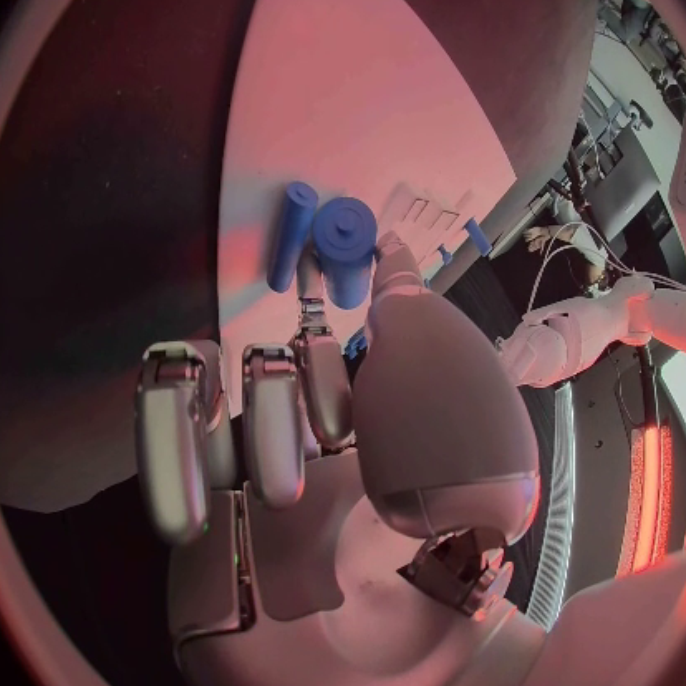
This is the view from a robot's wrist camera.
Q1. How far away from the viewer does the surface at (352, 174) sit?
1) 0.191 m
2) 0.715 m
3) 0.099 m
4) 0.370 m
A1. 3

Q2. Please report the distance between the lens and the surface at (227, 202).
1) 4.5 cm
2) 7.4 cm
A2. 2

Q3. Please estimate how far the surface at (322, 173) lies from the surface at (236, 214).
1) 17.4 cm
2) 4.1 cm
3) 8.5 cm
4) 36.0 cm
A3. 2

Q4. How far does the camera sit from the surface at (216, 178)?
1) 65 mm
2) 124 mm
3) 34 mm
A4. 1

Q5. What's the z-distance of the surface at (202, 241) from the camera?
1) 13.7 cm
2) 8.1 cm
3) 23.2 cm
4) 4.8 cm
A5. 2

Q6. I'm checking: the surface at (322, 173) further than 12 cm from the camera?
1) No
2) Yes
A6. 1

